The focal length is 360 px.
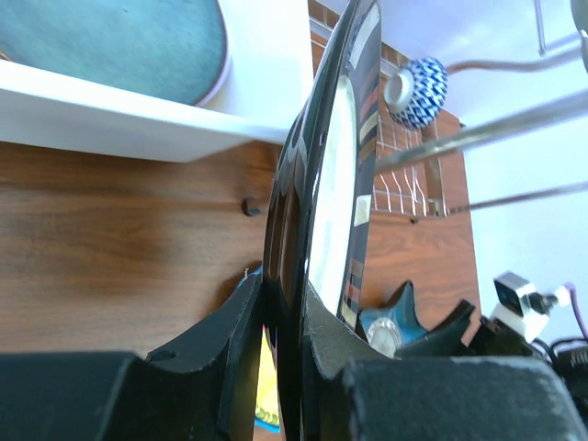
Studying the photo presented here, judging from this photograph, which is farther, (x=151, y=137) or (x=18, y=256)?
(x=18, y=256)

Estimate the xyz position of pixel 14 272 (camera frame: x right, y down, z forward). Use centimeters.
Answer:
(-22.3, 3.8, 27.6)

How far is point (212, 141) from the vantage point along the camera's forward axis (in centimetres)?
26.8

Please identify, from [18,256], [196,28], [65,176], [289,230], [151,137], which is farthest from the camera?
[196,28]

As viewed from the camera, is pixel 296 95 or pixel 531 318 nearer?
pixel 296 95

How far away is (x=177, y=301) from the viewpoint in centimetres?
36.1

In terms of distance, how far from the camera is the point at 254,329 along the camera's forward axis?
106mm

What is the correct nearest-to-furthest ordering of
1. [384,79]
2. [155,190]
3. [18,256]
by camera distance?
[18,256], [155,190], [384,79]

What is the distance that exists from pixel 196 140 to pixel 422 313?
0.57m

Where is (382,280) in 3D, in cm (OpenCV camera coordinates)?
(14.0, 9.7, 60.7)

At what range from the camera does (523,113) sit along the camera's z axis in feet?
0.75

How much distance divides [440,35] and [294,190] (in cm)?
63.4

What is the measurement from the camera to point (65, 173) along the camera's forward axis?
1.013ft

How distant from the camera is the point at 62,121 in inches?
8.27

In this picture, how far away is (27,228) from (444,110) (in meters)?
0.86

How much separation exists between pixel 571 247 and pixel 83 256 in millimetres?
933

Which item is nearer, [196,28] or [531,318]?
[196,28]

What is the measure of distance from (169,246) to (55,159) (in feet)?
0.41

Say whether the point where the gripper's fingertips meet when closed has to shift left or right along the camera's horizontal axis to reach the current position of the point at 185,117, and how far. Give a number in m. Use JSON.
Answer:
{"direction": "left", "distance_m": 0.059}

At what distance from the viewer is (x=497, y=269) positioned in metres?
0.90

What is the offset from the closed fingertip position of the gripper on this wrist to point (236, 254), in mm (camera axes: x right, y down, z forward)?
(-65, 11, 268)

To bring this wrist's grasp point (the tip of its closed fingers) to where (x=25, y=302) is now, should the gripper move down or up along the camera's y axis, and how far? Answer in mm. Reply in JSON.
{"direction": "down", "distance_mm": 38}

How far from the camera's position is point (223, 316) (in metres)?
0.10

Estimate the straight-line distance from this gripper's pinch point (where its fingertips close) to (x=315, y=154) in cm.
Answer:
6.1

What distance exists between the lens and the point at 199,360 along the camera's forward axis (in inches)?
2.61

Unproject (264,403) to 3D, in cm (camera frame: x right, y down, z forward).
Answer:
(-3.8, 18.9, 37.4)

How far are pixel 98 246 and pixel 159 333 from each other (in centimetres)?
10.0
